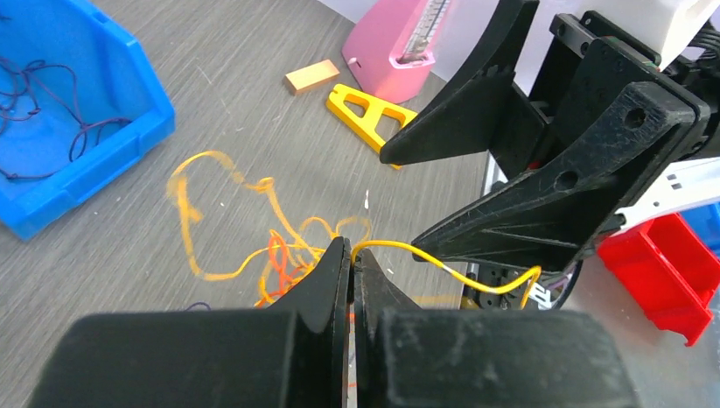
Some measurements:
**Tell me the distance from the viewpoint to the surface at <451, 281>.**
456 millimetres

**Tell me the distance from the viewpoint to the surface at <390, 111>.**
521 millimetres

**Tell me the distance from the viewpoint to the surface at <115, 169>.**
326 millimetres

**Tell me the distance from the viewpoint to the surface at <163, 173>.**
373 millimetres

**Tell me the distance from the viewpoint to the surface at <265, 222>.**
394 millimetres

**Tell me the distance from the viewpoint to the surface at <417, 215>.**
478 millimetres

